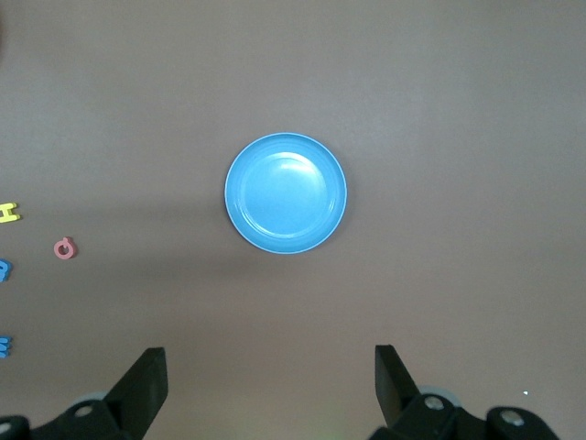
The nearer to the camera, of the blue plate near column 286, row 192 and point column 20, row 425, is point column 20, row 425.
The range from the camera to point column 481, row 381 is 26.2 inches.
In camera coordinates, point column 405, row 318 has a depth of 25.2 inches.
From point column 167, row 173 to the blue plate near column 286, row 192 it is 7.9 inches.
The distance from the camera to point column 261, row 247 is 23.3 inches.
The distance from the camera to point column 167, row 173 comes out to 23.2 inches.
